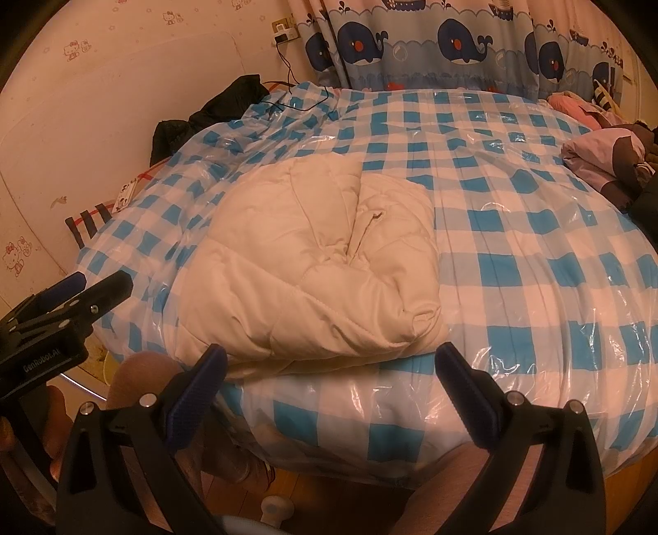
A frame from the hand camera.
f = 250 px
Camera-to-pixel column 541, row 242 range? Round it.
0.27 meters

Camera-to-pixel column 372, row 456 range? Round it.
0.21 meters

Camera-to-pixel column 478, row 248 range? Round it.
0.30 meters

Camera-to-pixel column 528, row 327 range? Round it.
0.20 meters

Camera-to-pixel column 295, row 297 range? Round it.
0.17 meters

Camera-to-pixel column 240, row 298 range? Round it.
0.19 meters

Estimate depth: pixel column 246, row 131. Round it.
0.71 meters

